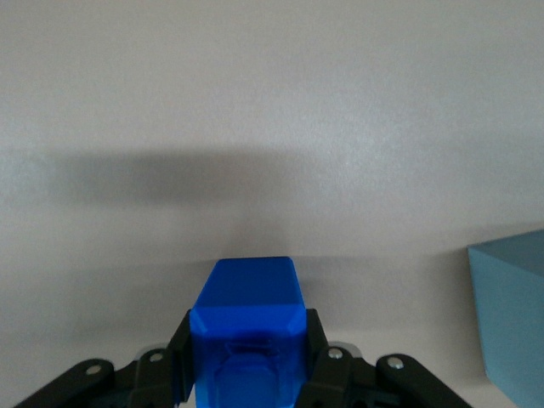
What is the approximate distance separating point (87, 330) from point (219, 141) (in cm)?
14.2

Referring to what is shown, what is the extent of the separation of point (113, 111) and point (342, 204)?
0.471 ft

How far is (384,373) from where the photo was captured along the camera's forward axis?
0.313ft

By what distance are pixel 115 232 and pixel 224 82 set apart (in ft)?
0.359

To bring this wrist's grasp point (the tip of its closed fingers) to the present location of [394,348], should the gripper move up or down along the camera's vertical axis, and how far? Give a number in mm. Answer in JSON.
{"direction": "down", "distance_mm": 39}

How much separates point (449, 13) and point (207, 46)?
13.9 centimetres

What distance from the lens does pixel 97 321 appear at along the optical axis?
200 mm

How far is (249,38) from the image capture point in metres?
0.184

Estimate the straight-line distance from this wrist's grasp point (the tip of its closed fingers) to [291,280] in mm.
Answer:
24

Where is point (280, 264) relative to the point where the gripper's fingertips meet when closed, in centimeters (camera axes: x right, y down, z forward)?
(1.3, -2.0, 2.8)

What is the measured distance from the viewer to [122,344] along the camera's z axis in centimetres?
20.2

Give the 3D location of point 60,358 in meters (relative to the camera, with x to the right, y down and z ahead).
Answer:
(-0.134, 0.096, 0.202)

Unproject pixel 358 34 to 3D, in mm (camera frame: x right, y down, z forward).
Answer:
(47, -97, 185)

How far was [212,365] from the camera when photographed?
123mm

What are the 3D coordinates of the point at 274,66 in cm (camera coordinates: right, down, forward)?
(0.0, -7.9, 18.6)

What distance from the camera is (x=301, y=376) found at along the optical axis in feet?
0.415

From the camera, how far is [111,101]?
0.185 meters

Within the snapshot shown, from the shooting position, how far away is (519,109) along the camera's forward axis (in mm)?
193

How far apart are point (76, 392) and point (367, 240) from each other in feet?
0.521

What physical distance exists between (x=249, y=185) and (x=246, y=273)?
5.2 cm

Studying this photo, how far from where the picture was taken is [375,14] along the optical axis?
0.605 feet

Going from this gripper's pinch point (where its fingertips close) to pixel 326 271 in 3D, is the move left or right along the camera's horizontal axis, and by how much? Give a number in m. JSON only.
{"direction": "right", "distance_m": 0.041}
